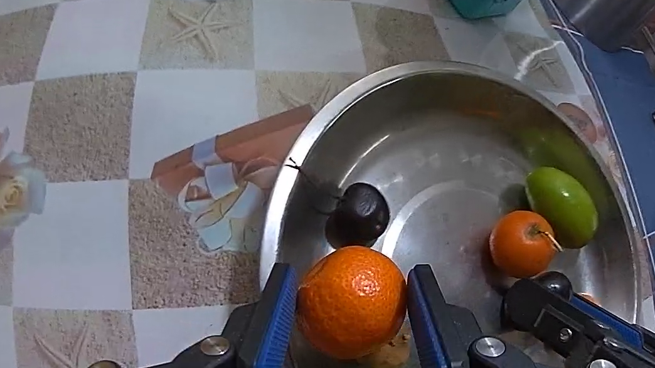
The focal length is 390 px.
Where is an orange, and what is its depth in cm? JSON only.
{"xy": [352, 298], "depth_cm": 11.4}
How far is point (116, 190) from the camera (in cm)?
16.3
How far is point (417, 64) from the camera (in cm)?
20.1
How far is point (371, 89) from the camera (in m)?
0.186
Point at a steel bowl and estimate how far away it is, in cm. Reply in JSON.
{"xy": [450, 139], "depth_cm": 22.7}
